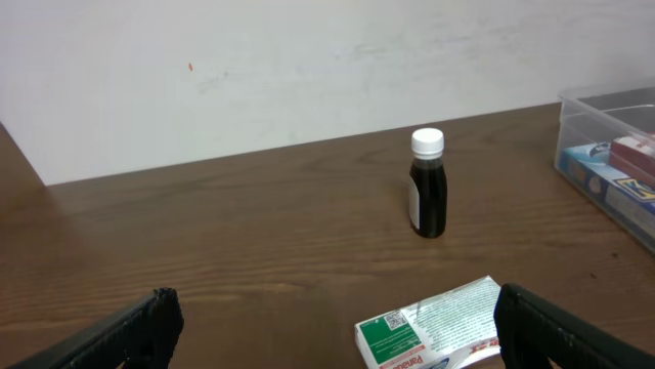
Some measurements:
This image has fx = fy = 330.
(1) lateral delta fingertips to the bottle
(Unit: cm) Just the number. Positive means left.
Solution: -9.8
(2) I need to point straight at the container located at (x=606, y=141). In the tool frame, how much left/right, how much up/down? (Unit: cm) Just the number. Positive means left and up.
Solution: -28.1, -3.5
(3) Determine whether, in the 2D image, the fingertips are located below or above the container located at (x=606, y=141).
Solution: below
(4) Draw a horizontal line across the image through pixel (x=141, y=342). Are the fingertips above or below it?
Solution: above
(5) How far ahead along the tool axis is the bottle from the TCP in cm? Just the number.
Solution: 22.4
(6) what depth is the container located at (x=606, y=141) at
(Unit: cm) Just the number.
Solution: 33.3
